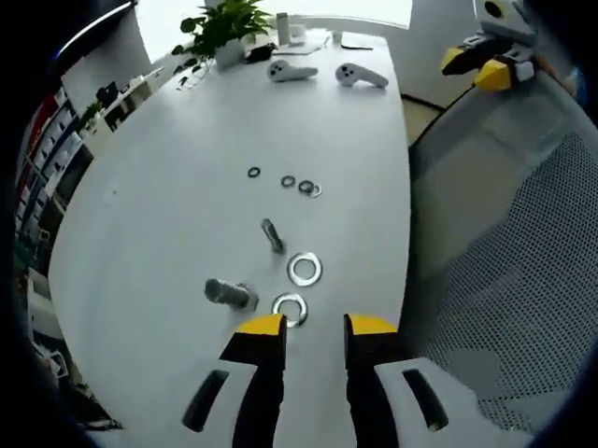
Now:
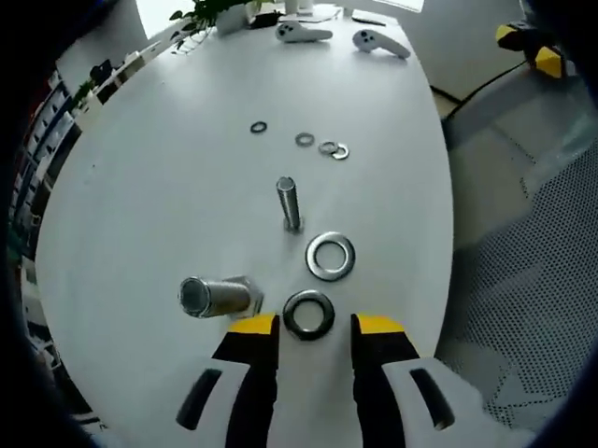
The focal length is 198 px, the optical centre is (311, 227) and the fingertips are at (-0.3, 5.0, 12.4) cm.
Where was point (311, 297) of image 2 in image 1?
[291, 298]
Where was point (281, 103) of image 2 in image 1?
[270, 147]
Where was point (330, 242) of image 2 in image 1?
[305, 259]
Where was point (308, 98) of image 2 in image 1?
[293, 141]
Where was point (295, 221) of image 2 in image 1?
[277, 245]
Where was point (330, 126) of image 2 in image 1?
[309, 167]
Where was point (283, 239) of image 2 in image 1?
[271, 257]
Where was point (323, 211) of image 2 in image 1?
[300, 237]
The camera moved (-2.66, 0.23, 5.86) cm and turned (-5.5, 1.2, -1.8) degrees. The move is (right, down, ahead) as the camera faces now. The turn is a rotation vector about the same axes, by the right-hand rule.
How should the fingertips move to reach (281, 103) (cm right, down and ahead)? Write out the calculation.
Same point in image 1: (270, 147)
Lens distortion: too large to triangulate
Estimated depth: about 21.0 cm
Right of the camera: about -3.8 cm
Down from the camera: about -15.5 cm
Offset = (right, down, depth) - fingertips = (-3.8, -15.5, 21.0) - (-0.3, 5.0, 12.4) = (-3.5, -20.5, 8.6) cm
Is that point where the fingertips would close? no
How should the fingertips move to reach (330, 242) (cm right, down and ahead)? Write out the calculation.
Same point in image 1: (305, 259)
Lens distortion: small
Without the rotation = (305, 259) rotated by (5.5, -1.2, 1.8) degrees = (300, 239)
Disparity in x = 300 - 330 = -30 px
Pixels from centre = 300 - 311 = -11 px
Depth = (focal length * move right - pixels from centre * move ahead) / disparity = (198 * (-2.66) - (-11) * 5.86) / (-30) = (-526.68 - (-64.46)) / (-30) = -462.22 / (-30) = 15.4 cm
Right of the camera = (x - centre x) * depth / focal length = (330 - 311) * 15.4 / 198 = 1.5 cm
Down from the camera = (y - centre y) * depth / focal length = (242 - 227) * 15.4 / 198 = 1.2 cm
Offset = (right, down, depth) - fingertips = (1.5, 1.2, 15.4) - (-0.3, 5.0, 12.4) = (1.8, -3.8, 3.0) cm
Is that point where the fingertips would close? no
